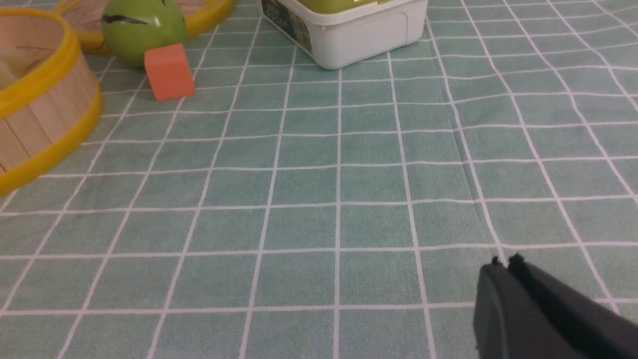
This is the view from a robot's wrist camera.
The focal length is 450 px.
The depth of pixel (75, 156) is 36cm.
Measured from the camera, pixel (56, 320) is 25cm away.
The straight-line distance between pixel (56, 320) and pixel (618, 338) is 27cm.
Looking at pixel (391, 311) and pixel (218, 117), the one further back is pixel (218, 117).
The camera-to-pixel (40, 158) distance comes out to 34cm.
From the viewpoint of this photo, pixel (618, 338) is 8cm away.
